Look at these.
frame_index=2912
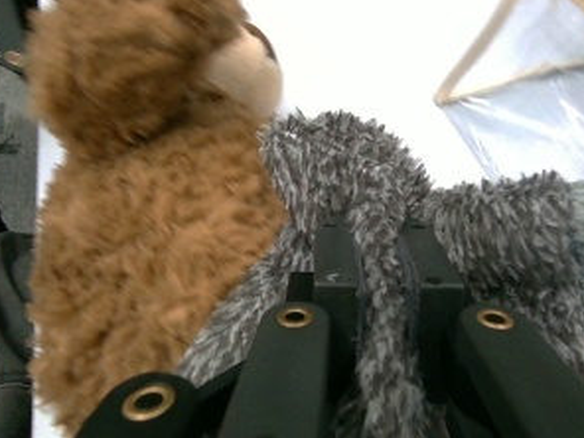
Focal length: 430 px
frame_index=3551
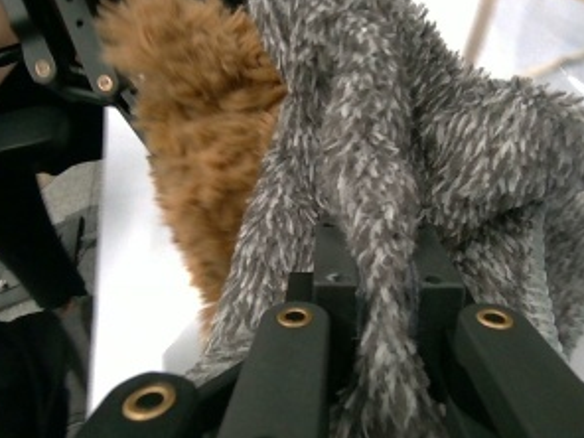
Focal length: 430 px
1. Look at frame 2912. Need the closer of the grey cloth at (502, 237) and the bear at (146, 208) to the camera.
grey cloth
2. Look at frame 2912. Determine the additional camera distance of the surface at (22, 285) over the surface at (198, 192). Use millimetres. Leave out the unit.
250
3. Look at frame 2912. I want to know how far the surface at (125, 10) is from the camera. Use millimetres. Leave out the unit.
146
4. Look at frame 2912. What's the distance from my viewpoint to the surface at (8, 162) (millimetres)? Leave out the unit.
1288
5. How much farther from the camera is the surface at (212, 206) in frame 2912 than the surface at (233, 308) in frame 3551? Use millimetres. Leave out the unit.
44
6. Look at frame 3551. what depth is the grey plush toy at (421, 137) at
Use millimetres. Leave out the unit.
107
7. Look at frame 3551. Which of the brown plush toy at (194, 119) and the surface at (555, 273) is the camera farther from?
brown plush toy at (194, 119)
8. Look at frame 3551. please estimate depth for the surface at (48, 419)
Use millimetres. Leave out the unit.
343
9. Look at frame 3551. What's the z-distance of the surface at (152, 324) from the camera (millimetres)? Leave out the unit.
282
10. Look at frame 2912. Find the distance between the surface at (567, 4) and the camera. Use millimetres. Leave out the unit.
400
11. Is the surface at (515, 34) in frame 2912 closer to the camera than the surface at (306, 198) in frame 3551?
nope
